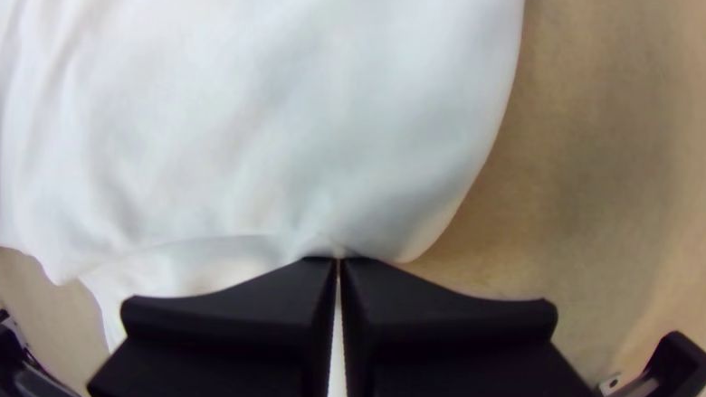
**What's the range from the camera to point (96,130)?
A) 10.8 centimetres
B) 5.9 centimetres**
A)

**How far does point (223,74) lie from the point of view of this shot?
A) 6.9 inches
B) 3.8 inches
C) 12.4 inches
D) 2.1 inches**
B)

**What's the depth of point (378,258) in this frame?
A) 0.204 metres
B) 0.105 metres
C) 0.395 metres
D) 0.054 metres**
B)

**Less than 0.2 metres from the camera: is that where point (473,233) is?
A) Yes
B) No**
A)

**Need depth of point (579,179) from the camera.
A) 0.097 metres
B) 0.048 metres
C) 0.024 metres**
A)

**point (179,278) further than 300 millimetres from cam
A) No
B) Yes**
A)

